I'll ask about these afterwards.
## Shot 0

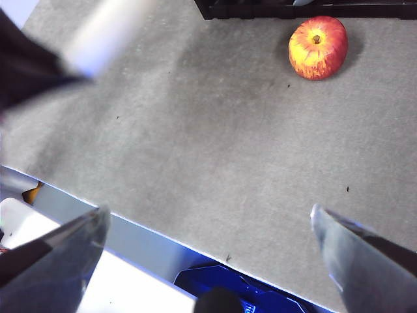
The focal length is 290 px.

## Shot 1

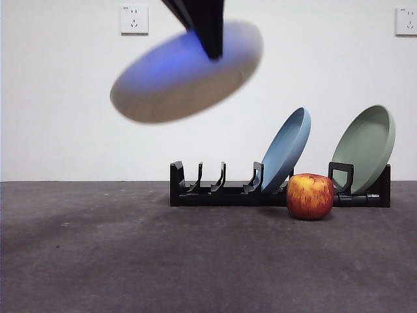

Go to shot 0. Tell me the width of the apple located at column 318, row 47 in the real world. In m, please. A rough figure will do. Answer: 0.07
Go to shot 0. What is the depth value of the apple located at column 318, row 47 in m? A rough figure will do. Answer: 0.35
